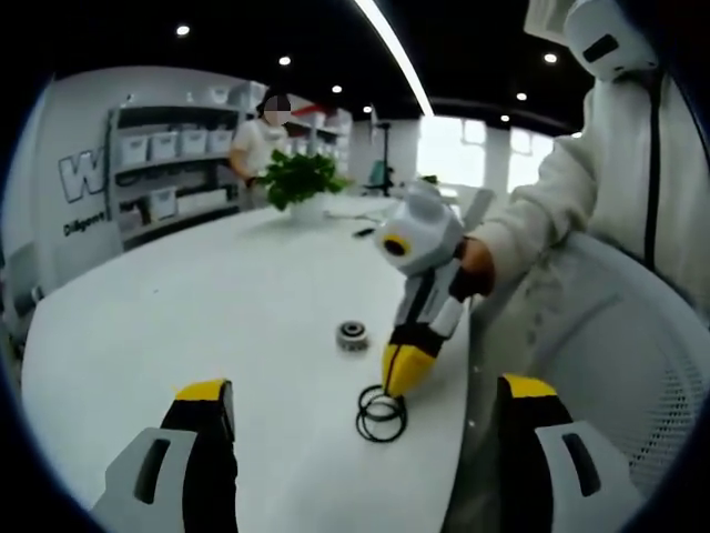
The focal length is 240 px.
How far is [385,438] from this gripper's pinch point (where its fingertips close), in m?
0.106

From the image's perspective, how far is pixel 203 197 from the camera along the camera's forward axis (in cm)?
209.8

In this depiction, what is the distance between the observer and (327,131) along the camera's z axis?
363.8 cm

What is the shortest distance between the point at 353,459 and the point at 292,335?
18.6 cm

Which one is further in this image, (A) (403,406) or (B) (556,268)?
(B) (556,268)

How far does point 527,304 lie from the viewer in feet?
0.848

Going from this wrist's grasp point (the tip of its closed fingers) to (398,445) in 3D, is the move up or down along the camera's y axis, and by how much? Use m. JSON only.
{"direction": "down", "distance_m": 0.091}

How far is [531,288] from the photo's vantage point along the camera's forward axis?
0.863ft

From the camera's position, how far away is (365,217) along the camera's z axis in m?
1.070

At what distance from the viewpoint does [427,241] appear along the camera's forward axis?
0.206 metres

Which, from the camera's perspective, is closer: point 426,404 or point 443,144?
point 426,404

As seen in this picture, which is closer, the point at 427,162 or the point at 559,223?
the point at 559,223

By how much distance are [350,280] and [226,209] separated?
2847 millimetres

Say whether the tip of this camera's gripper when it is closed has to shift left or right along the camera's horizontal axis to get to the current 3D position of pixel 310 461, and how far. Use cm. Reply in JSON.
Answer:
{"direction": "left", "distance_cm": 4.6}

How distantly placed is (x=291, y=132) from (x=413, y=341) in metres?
4.014

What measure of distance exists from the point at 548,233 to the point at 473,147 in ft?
17.919

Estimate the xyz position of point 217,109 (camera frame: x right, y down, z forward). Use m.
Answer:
(-1.475, -1.675, 1.647)

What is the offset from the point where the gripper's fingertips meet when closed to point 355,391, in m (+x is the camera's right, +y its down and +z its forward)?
(-0.010, 0.064, 0.106)

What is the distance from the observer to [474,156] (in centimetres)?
442.0

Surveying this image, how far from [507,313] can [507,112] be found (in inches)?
205.61

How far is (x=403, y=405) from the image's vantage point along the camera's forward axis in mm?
201

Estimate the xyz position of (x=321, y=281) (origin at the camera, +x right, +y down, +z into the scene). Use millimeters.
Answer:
(-79, 17, 456)

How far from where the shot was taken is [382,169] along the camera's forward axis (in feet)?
6.960

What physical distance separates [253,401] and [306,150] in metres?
3.946

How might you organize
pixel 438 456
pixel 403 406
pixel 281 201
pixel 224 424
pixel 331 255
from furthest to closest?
1. pixel 281 201
2. pixel 331 255
3. pixel 403 406
4. pixel 438 456
5. pixel 224 424

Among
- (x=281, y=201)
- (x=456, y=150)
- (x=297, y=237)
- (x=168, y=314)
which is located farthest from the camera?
(x=456, y=150)

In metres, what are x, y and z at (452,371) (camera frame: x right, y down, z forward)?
(0.106, 0.116, 0.246)
